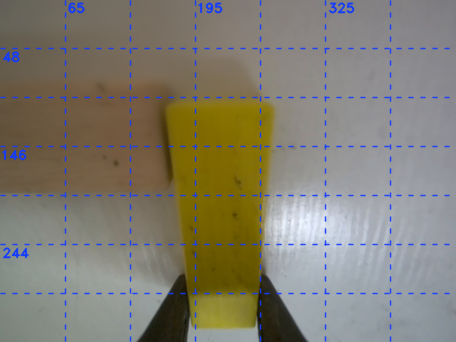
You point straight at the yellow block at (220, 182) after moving 1 mm left and 58 mm up.
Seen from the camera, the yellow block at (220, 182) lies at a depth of 62 mm.
